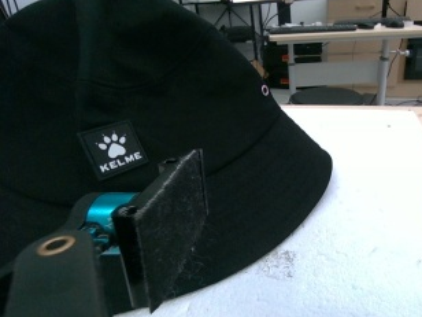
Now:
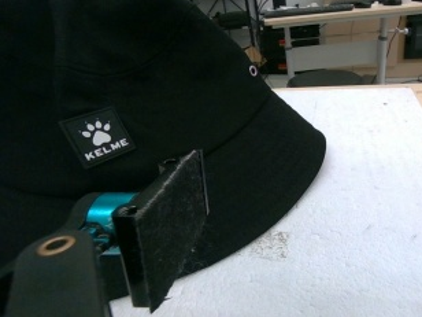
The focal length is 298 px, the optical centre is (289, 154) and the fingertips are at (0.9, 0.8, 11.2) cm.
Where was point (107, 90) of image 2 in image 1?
[125, 103]
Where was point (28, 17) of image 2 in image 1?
[53, 30]
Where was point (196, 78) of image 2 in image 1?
[209, 95]
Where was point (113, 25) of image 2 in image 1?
[133, 41]
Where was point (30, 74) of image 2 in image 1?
[50, 85]
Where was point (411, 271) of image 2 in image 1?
[417, 296]
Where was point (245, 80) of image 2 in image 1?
[257, 98]
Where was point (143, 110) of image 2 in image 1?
[157, 124]
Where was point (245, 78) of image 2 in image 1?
[257, 97]
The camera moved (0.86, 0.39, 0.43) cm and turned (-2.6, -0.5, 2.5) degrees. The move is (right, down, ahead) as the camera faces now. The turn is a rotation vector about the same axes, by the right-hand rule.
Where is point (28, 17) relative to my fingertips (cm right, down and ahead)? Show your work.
Same point in image 1: (53, 30)
Lens distortion: small
Without the rotation = (53, 30) rotated by (2.6, 0.5, -2.5) degrees = (47, 25)
Parallax in x = 47 - 28 = 19 px
Pixels from centre = 47 - 289 = -242 px
Depth = (focal length * move right - pixels from centre * move ahead) / parallax = (298 * 0.86 - (-242) * 0.43) / 19 = (256.28 - (-104.06)) / 19 = 360.34 / 19 = 19.0 cm
Right of the camera ≈ -16.8 cm
Down from the camera ≈ -8.8 cm
From the fingertips = (right, down, depth) - fingertips = (-16.8, -8.8, 19.0) - (0.9, 0.8, 11.2) = (-17.7, -9.6, 7.8) cm
Between the fingers? no
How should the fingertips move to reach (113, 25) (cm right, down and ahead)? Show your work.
Same point in image 1: (133, 41)
Lens distortion: small, but the shift is too small to rely on once the turn is undone
Depth ≈ 19.9 cm
Right of the camera ≈ -11.9 cm
Down from the camera ≈ -8.7 cm
From the fingertips = (right, down, depth) - fingertips = (-11.9, -8.7, 19.9) - (0.9, 0.8, 11.2) = (-12.8, -9.5, 8.7) cm
Between the fingers? no
